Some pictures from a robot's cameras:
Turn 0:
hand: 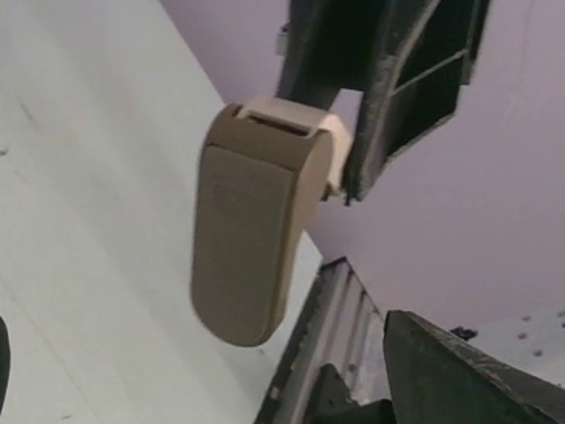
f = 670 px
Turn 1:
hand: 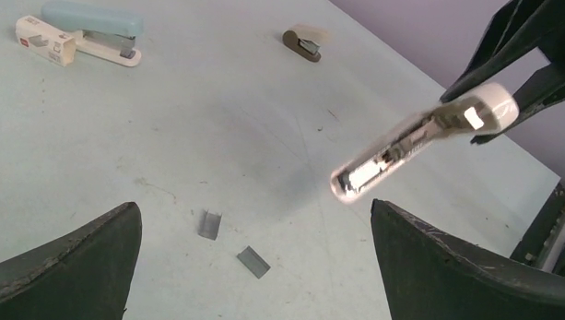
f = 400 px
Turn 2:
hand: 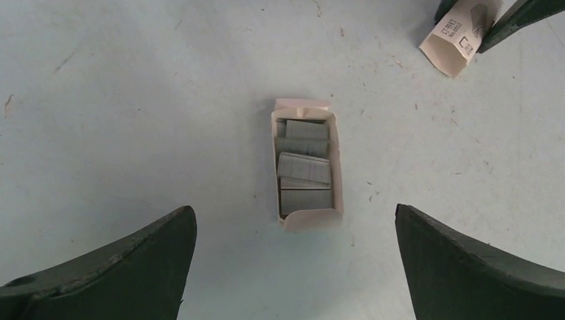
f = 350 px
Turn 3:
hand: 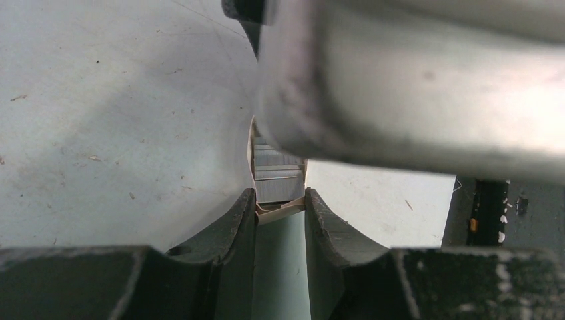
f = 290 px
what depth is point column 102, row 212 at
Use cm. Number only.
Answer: 13.5
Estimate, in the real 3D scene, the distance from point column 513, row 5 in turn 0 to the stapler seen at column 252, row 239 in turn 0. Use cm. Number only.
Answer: 60.8
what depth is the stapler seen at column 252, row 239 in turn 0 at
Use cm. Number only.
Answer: 16.8
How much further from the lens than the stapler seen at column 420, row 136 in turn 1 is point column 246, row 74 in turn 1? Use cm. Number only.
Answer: 24.8
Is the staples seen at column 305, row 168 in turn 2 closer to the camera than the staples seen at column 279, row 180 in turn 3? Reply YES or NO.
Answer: NO
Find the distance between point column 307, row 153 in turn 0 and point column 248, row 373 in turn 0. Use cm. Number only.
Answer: 37.2
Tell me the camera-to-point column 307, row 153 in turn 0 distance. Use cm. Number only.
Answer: 15.8
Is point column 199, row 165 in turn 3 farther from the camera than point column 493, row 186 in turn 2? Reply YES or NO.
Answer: NO
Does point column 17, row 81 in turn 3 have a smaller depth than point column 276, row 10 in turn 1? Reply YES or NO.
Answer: YES
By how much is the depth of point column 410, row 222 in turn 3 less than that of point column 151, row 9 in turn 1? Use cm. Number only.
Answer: 37.5
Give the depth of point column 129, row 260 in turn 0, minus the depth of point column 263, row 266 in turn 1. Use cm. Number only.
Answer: 11.2
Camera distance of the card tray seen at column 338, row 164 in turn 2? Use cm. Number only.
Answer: 18.2
